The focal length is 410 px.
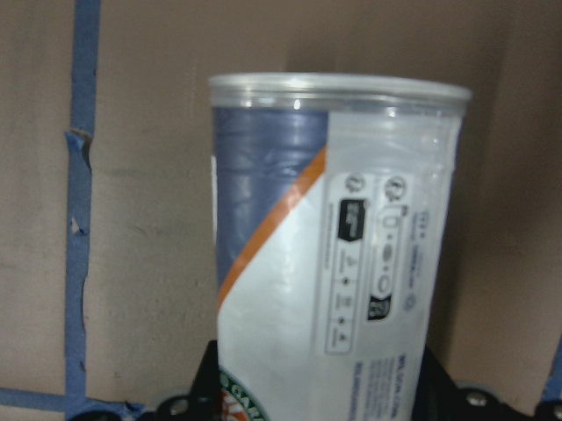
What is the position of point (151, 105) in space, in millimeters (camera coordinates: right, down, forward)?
(-56, -43, 170)

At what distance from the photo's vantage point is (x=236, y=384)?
12.0cm

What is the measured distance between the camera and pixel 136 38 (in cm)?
16.4

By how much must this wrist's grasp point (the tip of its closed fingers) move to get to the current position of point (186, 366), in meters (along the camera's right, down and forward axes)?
(-0.059, 0.017, 0.037)

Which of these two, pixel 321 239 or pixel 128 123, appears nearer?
pixel 321 239

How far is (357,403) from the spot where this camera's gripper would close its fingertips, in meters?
0.05

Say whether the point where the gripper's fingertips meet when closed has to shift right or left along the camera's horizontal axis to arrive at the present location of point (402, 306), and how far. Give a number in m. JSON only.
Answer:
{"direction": "right", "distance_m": 0.021}

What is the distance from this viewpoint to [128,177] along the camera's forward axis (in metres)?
0.18

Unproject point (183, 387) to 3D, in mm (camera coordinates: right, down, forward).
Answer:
(-49, 85, 193)

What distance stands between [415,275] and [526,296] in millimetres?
114

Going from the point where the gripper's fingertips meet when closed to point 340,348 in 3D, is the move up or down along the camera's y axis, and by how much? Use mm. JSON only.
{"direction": "up", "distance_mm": 22}

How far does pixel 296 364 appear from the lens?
111mm

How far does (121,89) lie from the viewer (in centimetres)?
16.8

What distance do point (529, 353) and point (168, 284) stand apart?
0.589 feet

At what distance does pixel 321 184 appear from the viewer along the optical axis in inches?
3.94

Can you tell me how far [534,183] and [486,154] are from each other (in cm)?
2.6

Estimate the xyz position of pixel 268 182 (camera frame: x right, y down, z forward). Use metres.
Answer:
(-0.005, -0.006, 0.104)

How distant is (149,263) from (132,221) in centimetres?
2.1

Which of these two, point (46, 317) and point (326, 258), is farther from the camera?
point (46, 317)

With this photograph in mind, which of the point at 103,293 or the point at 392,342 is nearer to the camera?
the point at 392,342

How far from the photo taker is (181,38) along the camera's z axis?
165 mm

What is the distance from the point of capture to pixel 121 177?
0.18 m

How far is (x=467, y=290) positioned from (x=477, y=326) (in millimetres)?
20

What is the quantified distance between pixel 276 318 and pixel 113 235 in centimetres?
10.5

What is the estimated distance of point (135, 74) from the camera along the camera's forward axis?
0.548ft
